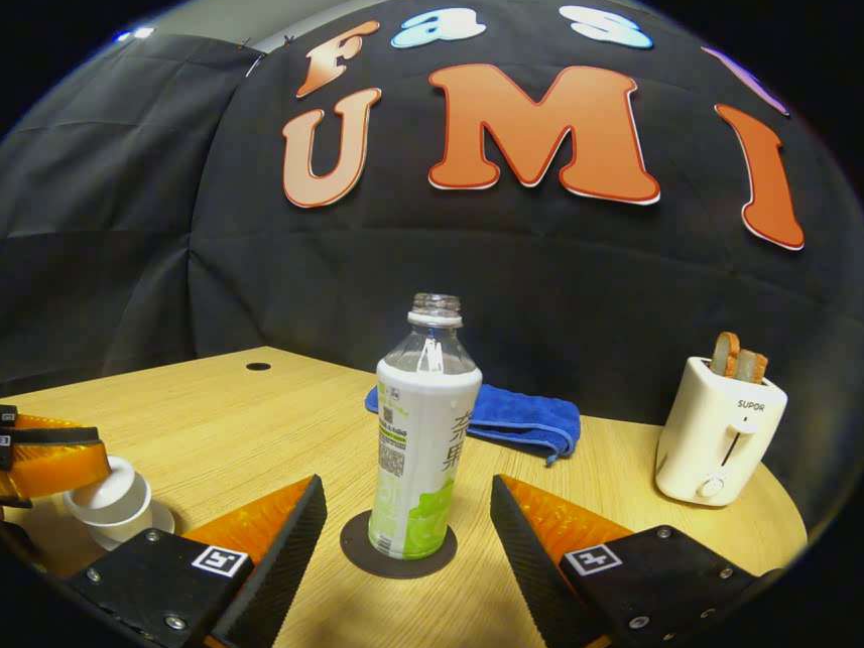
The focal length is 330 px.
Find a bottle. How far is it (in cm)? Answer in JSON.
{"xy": [426, 372], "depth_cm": 15.1}
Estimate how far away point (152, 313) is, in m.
0.73
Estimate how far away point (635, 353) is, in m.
0.36
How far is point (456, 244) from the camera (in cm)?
45.7
